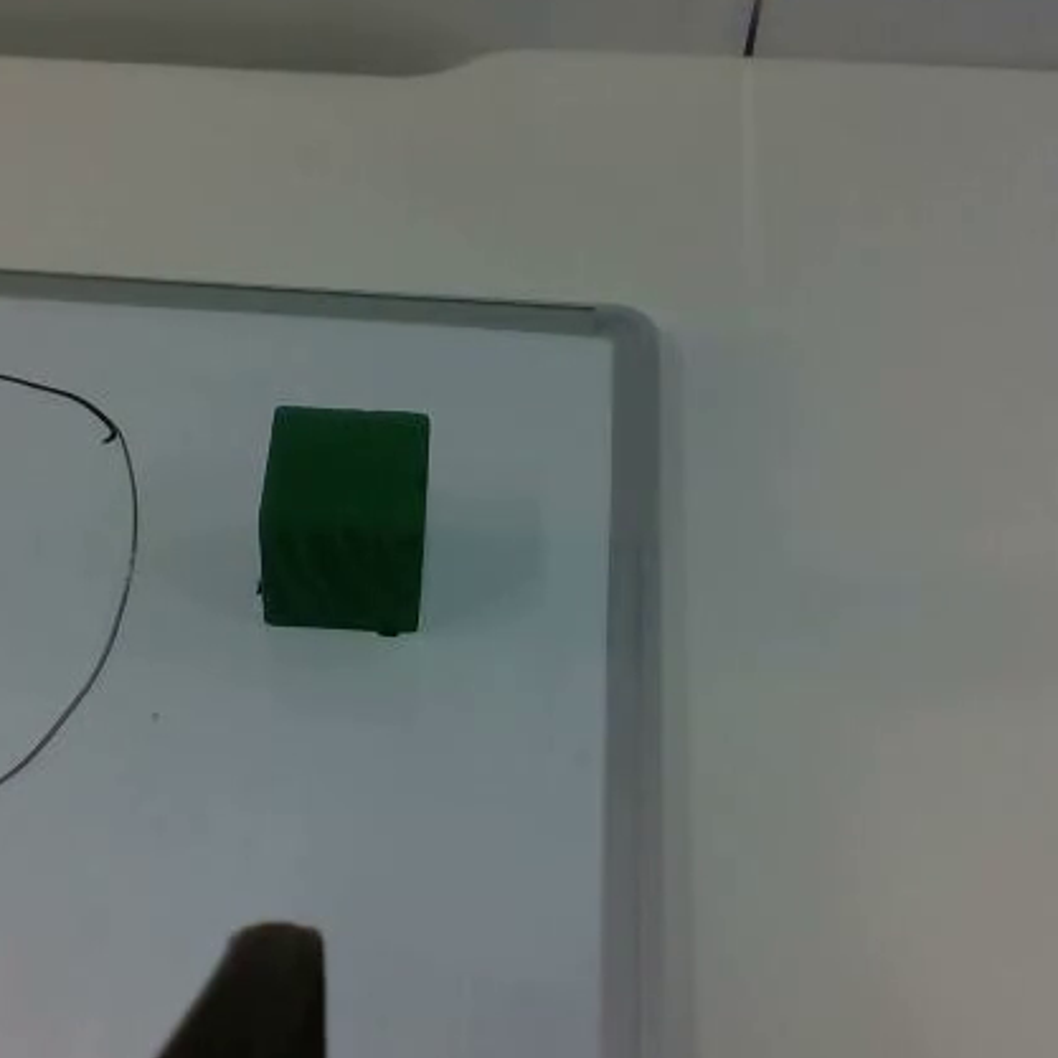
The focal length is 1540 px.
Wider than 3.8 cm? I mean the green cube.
Yes.
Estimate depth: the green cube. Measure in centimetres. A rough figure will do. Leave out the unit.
45
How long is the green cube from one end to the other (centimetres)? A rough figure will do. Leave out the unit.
7
